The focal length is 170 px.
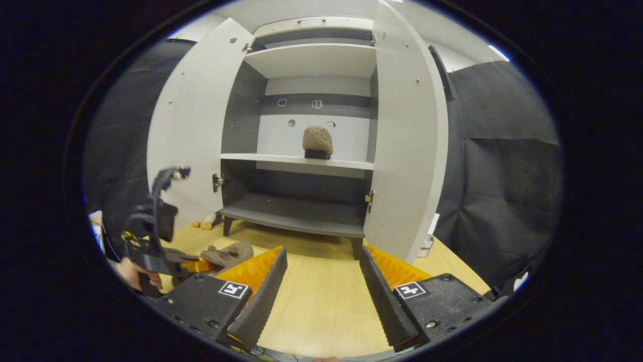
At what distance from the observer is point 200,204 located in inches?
14.20

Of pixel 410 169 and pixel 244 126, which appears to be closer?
pixel 410 169

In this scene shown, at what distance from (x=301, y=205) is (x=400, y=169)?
41.4 cm

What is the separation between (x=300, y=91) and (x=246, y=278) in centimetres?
76.3

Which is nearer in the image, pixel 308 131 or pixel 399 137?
pixel 399 137

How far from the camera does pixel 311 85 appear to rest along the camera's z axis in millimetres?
596

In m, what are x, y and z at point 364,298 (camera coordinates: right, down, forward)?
(0.098, 0.298, 0.275)

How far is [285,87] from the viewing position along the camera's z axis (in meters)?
0.613

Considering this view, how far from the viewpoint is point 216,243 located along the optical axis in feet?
1.392

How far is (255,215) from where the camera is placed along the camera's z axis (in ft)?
1.457

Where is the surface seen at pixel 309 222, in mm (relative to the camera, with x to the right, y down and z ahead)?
(-36, 117, 436)

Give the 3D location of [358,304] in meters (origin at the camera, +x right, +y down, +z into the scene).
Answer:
(0.080, 0.301, 0.258)

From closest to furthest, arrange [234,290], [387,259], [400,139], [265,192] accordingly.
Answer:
[234,290]
[387,259]
[400,139]
[265,192]

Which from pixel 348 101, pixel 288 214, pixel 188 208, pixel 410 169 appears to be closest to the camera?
pixel 410 169

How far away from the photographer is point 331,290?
30.7 cm

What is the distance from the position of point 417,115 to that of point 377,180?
202 millimetres

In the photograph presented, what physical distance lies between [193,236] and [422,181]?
675 mm

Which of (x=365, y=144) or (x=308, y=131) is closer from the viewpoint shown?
(x=308, y=131)

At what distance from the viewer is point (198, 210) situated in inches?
13.78

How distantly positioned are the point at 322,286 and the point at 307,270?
2.94 inches

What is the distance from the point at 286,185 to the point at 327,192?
0.182 meters

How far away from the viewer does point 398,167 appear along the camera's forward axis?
224 millimetres

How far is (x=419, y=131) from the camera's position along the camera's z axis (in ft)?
0.510
